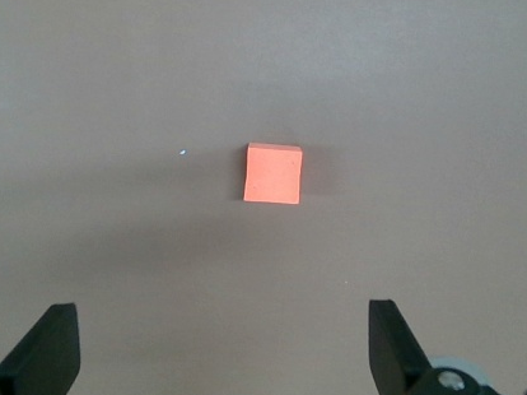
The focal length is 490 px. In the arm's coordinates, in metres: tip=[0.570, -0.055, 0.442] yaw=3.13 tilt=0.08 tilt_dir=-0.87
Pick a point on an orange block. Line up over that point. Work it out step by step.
Orange block: pixel (274, 166)
Spot straight below the gripper: (261, 163)
Gap right in the image ≈ 0.014 m
Gap up in the image ≈ -0.003 m
Image right, in the arm's axes = (cos(yaw), sin(yaw)) = (cos(3.13), sin(3.13)) = (-1.000, 0.012)
Image up, in the arm's axes = (-sin(yaw), cos(yaw)) = (-0.012, -1.000)
Move = gap right * image right + gap up * image up = 0.014 * (-1.000, 0.012) + (-0.003) * (-0.012, -1.000) = (-0.014, 0.003) m
Goal = tip + move = (0.570, -0.055) + (-0.014, 0.003) = (0.556, -0.052) m
Distance to move = sqrt((-0.014)^2 + 0.003^2) = 0.014 m
Lined up before the move (within 0.02 m)? 0.014 < 0.02, so yes
